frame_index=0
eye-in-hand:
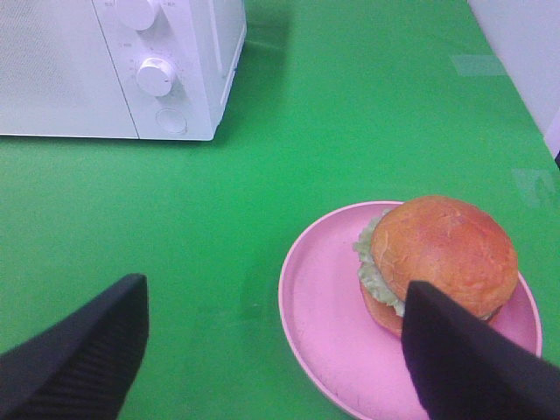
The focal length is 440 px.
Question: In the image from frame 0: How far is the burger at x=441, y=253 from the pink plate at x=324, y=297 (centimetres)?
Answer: 12.4 cm.

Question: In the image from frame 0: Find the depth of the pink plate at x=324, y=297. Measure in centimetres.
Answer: 39.0 cm.

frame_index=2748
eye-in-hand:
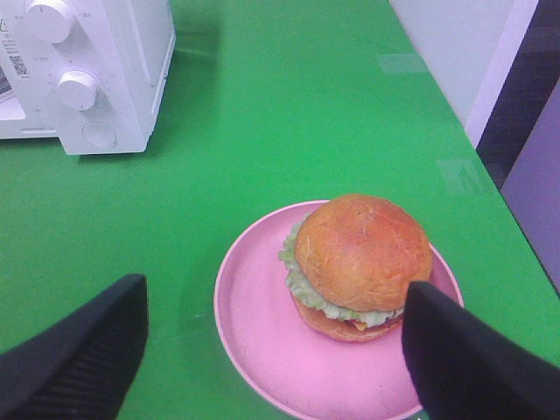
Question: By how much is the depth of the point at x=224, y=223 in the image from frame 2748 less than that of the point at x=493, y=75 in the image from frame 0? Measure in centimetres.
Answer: 16.0 cm.

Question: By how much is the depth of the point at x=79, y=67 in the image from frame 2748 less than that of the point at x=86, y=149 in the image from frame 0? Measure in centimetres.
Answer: 10.6 cm.

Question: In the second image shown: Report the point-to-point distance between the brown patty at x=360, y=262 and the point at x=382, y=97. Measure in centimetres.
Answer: 36.0 cm.

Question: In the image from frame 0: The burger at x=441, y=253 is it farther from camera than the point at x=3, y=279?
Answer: No.

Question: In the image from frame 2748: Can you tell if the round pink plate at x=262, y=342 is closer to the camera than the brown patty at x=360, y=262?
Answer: No.

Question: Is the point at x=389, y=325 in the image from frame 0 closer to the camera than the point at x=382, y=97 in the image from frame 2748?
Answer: Yes.

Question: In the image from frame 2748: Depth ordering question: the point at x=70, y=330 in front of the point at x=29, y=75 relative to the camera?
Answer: Yes.

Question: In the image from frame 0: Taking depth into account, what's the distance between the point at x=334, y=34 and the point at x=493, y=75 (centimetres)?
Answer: 24.8 cm.

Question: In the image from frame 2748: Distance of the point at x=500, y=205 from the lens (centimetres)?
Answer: 47.2 cm.

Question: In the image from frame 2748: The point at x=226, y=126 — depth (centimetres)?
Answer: 57.0 cm.

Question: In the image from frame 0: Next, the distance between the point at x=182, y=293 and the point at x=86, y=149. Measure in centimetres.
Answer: 24.9 cm.

